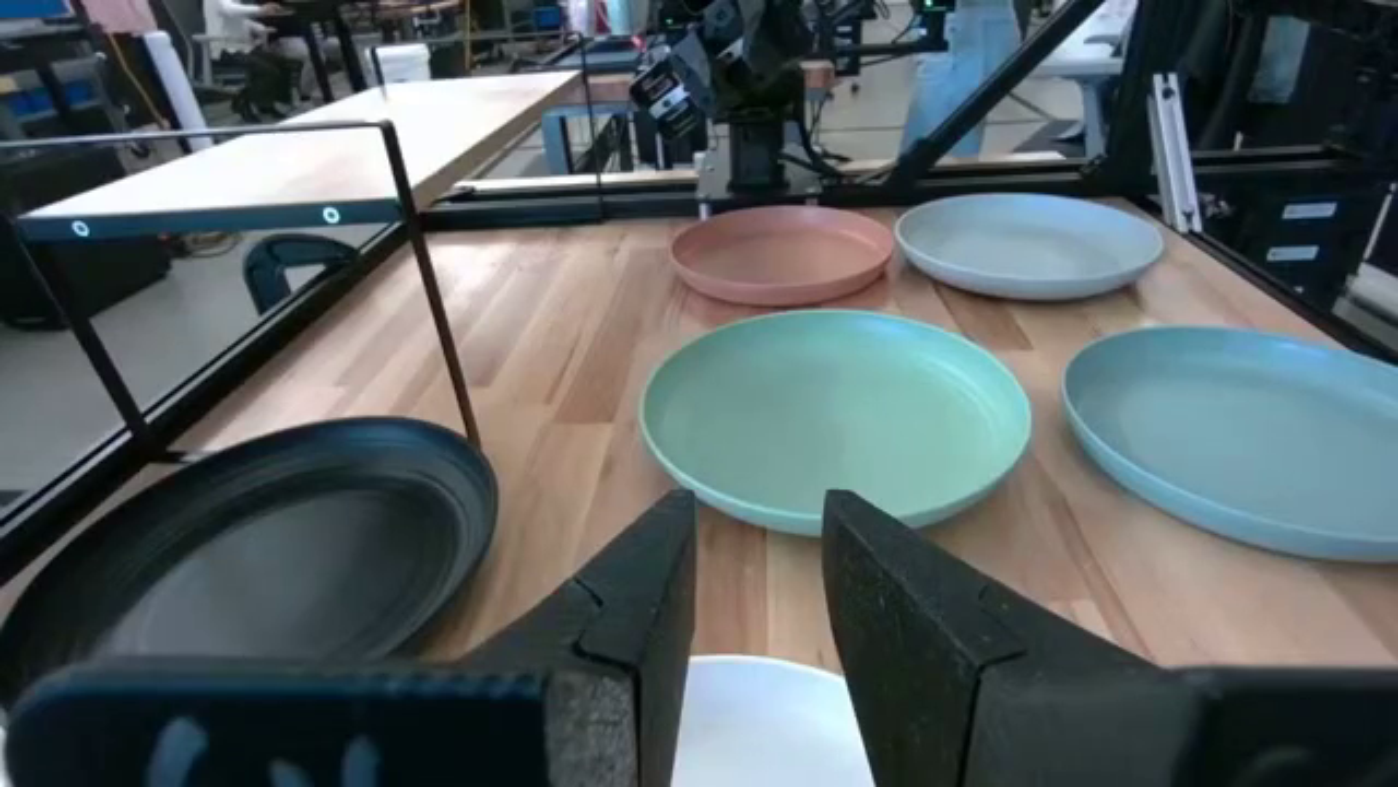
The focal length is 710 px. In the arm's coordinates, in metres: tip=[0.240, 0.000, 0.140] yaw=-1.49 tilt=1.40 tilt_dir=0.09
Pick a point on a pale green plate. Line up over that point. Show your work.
Pale green plate: pixel (809, 403)
Going straight down, the gripper lands: below the image
Gap right in the image ≈ 0.041 m
Gap up in the image ≈ 0.280 m
Image right, in the arm's axes = (cos(yaw), sin(yaw)) = (cos(-1.49), sin(-1.49)) = (0.081, -0.997)
Image up, in the arm's axes = (-sin(yaw), cos(yaw)) = (0.997, 0.081)
Move = gap right · image right + gap up · image up = 0.041 · (0.081, -0.997) + 0.280 · (0.997, 0.081) = (0.282, -0.018) m
Goal = tip + move = (0.240, 0.000) + (0.282, -0.018) = (0.522, -0.018) m
Length of the move = √(0.282² + (-0.018)²) = 0.283 m
Lined up to begin with (within 0.02 m)? 0.283 ≥ 0.02, so no
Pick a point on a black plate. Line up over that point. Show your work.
Black plate: pixel (298, 549)
Going straight down, the gripper lands: below the image
Gap right in the image ≈ -0.218 m
Gap up in the image ≈ 0.171 m
Image right, in the arm's axes = (cos(yaw), sin(yaw)) = (cos(-1.49), sin(-1.49)) = (0.081, -0.997)
Image up, in the arm's axes = (-sin(yaw), cos(yaw)) = (0.997, 0.081)
Move = gap right · image right + gap up · image up = -0.218 · (0.081, -0.997) + 0.171 · (0.997, 0.081) = (0.153, 0.231) m
Goal = tip + move = (0.240, 0.000) + (0.153, 0.231) = (0.393, 0.231) m
Length of the move = √(0.153² + 0.231²) = 0.277 m
Lined up to begin with (within 0.02 m)? 0.277 ≥ 0.02, so no
